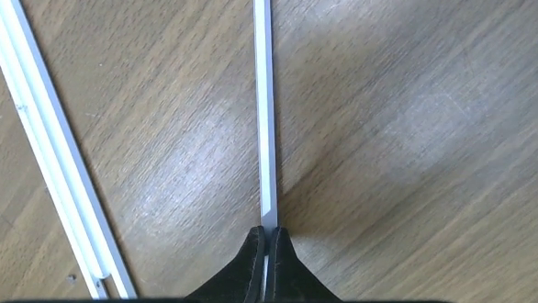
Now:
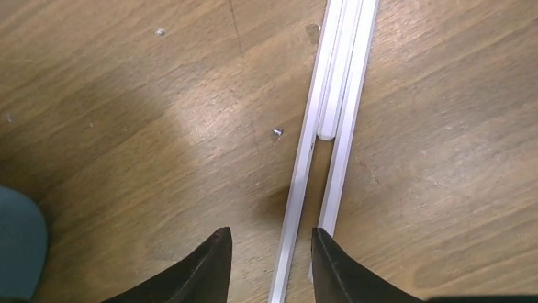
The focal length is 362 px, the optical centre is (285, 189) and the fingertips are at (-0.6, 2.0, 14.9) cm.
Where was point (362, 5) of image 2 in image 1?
[61, 160]
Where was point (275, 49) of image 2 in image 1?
[33, 215]
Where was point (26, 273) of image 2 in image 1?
out of view
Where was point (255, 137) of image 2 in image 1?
[60, 285]
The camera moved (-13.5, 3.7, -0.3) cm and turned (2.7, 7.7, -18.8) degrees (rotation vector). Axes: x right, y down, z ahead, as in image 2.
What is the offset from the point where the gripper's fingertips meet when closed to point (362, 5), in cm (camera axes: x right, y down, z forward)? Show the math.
Same point in image 1: (61, 160)
Lens distortion: small
Without the rotation = (61, 160) rotated by (-2.7, -7.7, 18.8) degrees = (12, 90)
Disparity in x = 12 - 362 = -350 px
Pixels from centre = 12 - 285 = -273 px
Depth = (focal length * move right - pixels from centre * move ahead) / disparity = (362 * (-13.5) - (-273) * (-0.3)) / (-350) = (-4887 - 81.9) / (-350) = -4968.9 / (-350) = 14.2 cm
Right of the camera = (x - centre x) * depth / focal length = (362 - 285) * 14.2 / 362 = 3.0 cm
Down from the camera = (y - centre y) * depth / focal length = (5 - 189) * 14.2 / 362 = -7.2 cm
Offset = (right, down, depth) - fingertips = (3.0, -7.2, 14.2) - (-0.6, 2.0, 14.9) = (3.6, -9.2, -0.7) cm
Between the fingers? no
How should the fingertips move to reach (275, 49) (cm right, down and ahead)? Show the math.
Same point in image 1: (33, 215)
Lens distortion: small
Without the rotation = (33, 215) rotated by (-2.7, -7.7, 18.8) degrees = (-43, 135)
Disparity in x = -43 - 275 = -318 px
Pixels from centre = -43 - 285 = -328 px
Depth = (focal length * move right - pixels from centre * move ahead) / disparity = (362 * (-13.5) - (-328) * (-0.3)) / (-318) = (-4887 - 98.4) / (-318) = -4985.4 / (-318) = 15.7 cm
Right of the camera = (x - centre x) * depth / focal length = (275 - 285) * 15.7 / 362 = -0.4 cm
Down from the camera = (y - centre y) * depth / focal length = (49 - 189) * 15.7 / 362 = -6.1 cm
Offset = (right, down, depth) - fingertips = (-0.4, -6.1, 15.7) - (-0.6, 2.0, 14.9) = (0.2, -8.1, 0.8) cm
Between the fingers? no
